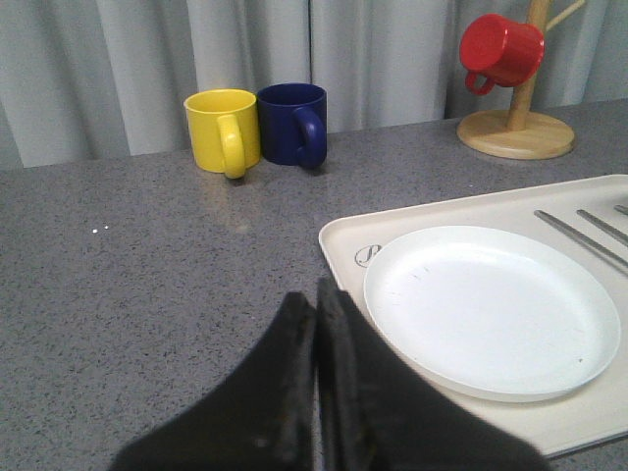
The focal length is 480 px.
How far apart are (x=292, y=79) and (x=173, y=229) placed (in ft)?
0.891

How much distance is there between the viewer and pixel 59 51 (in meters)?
0.598

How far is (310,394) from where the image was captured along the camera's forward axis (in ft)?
0.294

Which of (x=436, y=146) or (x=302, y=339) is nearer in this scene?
(x=302, y=339)

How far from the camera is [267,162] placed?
627 mm

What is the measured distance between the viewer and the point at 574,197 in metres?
0.520

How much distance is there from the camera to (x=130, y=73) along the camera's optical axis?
60.5 centimetres

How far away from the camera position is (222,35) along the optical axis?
0.608m

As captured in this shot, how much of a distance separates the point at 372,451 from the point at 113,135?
27.08 inches

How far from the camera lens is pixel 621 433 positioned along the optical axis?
0.948 feet

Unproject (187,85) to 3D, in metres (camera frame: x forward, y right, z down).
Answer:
(0.652, -0.171, -0.172)

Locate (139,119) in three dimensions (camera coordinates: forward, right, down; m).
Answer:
(0.638, -0.231, -0.125)

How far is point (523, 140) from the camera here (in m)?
0.629

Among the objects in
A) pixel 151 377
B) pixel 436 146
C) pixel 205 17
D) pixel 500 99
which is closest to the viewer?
pixel 151 377

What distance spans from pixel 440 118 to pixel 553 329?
17.03 inches

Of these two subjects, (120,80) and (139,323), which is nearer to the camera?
(139,323)

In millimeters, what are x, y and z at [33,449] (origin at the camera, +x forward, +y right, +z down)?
(299, -174, 146)

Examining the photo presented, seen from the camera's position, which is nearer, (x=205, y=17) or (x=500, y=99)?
(x=205, y=17)

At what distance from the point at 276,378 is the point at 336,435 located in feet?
0.060

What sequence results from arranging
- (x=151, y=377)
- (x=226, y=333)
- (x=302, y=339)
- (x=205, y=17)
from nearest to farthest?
(x=302, y=339) < (x=151, y=377) < (x=226, y=333) < (x=205, y=17)

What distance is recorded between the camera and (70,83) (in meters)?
0.623

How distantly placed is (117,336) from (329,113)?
0.426m

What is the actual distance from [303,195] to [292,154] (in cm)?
7.7
